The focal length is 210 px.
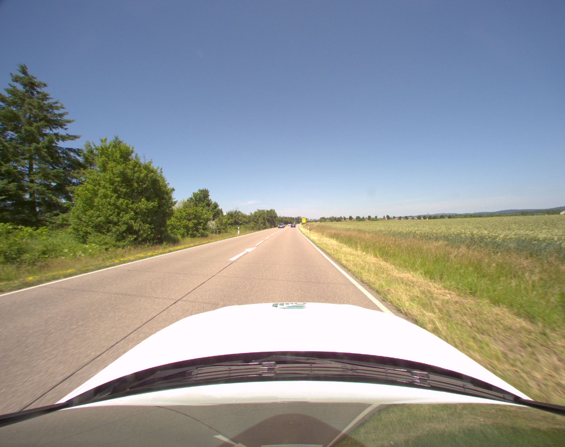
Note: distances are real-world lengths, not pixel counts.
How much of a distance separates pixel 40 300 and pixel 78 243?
11170 millimetres

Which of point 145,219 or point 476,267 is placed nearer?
point 476,267

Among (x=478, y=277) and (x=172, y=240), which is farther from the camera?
(x=172, y=240)

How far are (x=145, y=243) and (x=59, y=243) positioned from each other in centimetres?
402

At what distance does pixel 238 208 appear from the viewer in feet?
151

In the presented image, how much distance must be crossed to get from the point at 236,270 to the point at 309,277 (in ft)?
8.39

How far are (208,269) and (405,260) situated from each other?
6983 mm

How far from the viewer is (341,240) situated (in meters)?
17.0

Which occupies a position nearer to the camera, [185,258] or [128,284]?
[128,284]

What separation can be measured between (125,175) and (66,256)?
5853mm

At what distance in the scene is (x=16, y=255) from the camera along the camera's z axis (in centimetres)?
922

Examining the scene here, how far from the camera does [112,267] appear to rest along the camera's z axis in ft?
25.2

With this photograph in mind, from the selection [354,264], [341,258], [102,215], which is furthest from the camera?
[102,215]

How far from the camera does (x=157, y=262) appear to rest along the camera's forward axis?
8.57 m

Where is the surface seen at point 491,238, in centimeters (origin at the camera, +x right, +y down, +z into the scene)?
(789, 60, 813)

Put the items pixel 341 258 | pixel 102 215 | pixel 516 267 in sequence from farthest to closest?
pixel 102 215 → pixel 341 258 → pixel 516 267

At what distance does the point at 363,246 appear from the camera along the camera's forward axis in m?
12.1

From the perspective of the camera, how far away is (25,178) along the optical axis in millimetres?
16024

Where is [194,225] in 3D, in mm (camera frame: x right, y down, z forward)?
(-10460, 349, 24180)

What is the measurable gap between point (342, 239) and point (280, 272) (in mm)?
12107

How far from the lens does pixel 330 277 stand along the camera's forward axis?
5882 mm

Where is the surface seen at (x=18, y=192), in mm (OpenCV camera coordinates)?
(-18368, -2000, 14489)

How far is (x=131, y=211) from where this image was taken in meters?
13.8
